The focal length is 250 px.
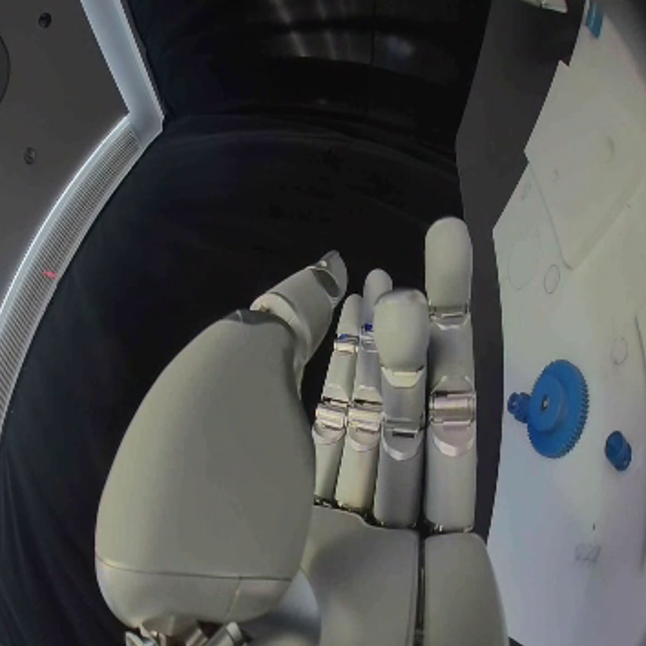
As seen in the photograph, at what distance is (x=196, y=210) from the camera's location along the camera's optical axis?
0.862 meters

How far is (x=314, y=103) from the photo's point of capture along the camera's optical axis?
1.069 m

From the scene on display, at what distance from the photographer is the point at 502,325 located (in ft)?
0.889

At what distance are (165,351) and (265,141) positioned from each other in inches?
33.13

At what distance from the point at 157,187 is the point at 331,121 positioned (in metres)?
0.857

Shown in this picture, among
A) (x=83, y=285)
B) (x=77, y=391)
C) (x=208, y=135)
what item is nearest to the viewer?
(x=77, y=391)

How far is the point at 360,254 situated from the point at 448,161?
2.051 feet

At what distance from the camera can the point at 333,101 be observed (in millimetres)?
1040

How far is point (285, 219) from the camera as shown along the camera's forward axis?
804 mm

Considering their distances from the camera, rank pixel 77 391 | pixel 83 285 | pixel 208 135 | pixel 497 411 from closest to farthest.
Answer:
pixel 497 411, pixel 77 391, pixel 83 285, pixel 208 135

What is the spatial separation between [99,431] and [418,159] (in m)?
1.416

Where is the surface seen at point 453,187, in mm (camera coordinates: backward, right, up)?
(-879, 522, 435)

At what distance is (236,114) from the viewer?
1157 millimetres

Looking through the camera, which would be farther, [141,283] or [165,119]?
[165,119]

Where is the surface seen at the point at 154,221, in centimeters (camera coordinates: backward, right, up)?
(-87.1, -69.8, 36.9)

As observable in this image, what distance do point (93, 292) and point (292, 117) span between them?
1.122 metres

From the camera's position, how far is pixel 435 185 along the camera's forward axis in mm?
874

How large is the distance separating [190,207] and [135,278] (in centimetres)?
31.4

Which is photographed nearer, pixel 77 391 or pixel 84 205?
pixel 77 391

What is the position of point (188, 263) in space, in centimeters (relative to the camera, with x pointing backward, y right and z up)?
(-75.9, -44.9, 17.3)

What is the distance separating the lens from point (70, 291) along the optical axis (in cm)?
76.7

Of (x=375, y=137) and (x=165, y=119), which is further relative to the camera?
(x=165, y=119)

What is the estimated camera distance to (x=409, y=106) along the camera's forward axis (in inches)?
37.50
